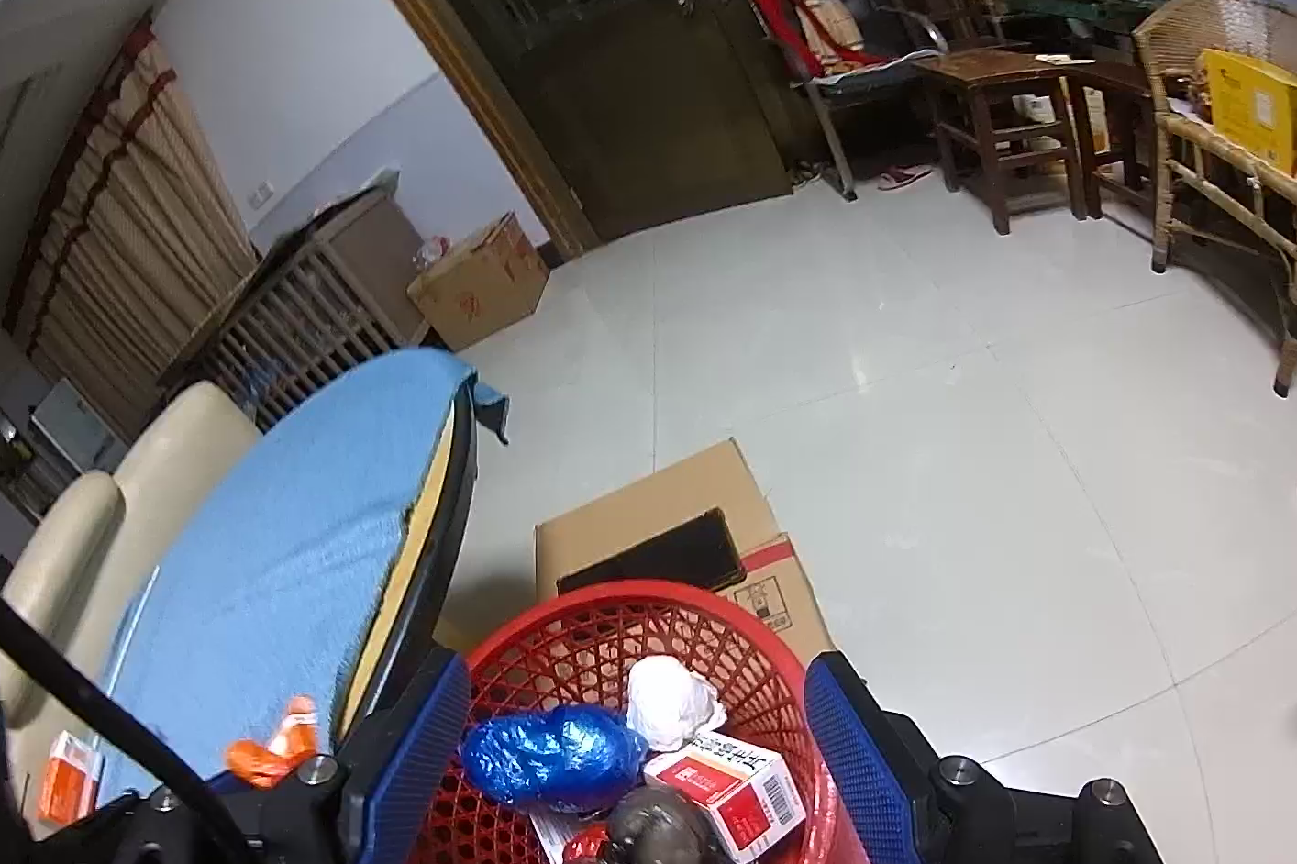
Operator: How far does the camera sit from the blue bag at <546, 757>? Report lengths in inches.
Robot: 11.6 inches
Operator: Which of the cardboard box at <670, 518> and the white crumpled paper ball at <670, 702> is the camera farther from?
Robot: the cardboard box
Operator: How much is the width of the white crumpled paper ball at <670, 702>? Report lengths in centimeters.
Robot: 5.4 centimeters
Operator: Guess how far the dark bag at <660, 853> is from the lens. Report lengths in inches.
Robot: 8.7 inches
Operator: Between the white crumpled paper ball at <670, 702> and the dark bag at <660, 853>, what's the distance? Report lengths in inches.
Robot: 4.1 inches
